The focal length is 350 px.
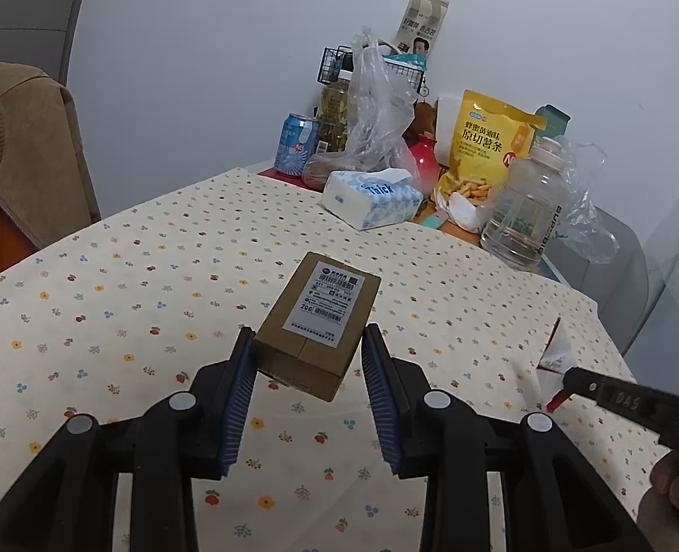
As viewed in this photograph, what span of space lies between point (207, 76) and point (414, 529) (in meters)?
1.228

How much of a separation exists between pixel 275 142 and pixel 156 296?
88.6 cm

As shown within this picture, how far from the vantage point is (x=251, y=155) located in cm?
105.4

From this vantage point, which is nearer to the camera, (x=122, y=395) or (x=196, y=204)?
(x=122, y=395)

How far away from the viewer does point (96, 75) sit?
1.015 metres

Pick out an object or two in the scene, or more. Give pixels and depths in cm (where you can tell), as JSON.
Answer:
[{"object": "table", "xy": [51, 338], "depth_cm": 17.0}, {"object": "cardboard box", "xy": [319, 324], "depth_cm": 11.8}, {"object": "tissue pack", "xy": [371, 198], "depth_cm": 46.3}, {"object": "water bottle", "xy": [528, 207]}]

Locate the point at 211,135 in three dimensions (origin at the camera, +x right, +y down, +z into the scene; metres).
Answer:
(-0.420, -0.464, 1.047)

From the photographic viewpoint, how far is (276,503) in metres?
0.146

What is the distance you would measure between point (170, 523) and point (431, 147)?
0.781 metres

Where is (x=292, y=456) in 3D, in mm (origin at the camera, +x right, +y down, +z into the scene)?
(-23, 99, 173)

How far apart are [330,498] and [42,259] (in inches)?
10.92

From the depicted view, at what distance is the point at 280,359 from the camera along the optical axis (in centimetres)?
11.1

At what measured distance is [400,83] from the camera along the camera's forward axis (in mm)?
615

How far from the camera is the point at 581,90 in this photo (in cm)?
76.0

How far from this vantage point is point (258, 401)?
0.198m

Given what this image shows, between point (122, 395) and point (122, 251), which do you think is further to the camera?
point (122, 251)

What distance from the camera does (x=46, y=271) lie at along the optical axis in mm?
207

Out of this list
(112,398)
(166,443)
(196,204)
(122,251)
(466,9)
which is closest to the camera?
(166,443)
